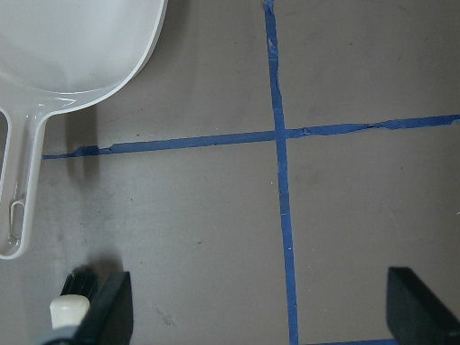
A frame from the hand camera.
(1) Along the direction of approach, how far does the handle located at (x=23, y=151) lie ahead of the tips? (Unit: centimeters) Number only.
Solution: 21.6
(2) What is the depth gap between the gripper fingertips and the white dustpan, along the approach direction only? (Unit: centimeters) Number only.
Solution: 28.0
(3) How far above or below the gripper's pointing line is the handle in the wrist camera image? (Unit: centimeters)
Solution: up by 1.3
